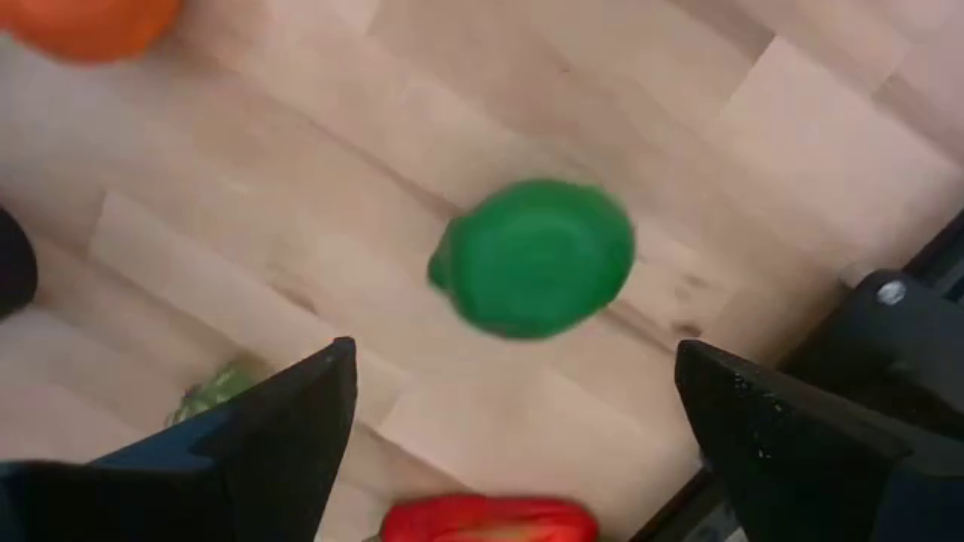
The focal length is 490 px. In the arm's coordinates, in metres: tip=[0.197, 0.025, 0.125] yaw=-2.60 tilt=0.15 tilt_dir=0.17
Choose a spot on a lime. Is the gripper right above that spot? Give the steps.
Lime: pixel (535, 256)
Spot straight below the gripper: (536, 259)
Offset right in the picture ≈ 0.000 m
Offset up in the picture ≈ 0.001 m
Picture right, in the arm's axes = (cos(yaw), sin(yaw)) = (cos(-2.60), sin(-2.60)) = (-0.857, -0.516)
Picture up, in the arm's axes = (-sin(yaw), cos(yaw)) = (0.516, -0.857)
Move = offset right × picture right + offset up × picture up = 0.000 × (-0.857, -0.516) + 0.001 × (0.516, -0.857) = (0.001, -0.001) m
Target = tip + move = (0.197, 0.025) + (0.001, -0.001) = (0.198, 0.024) m
Length of the move = √(0.001² + (-0.001)²) = 0.001 m
Lined up (within 0.02 m)? 0.001 < 0.02, so yes
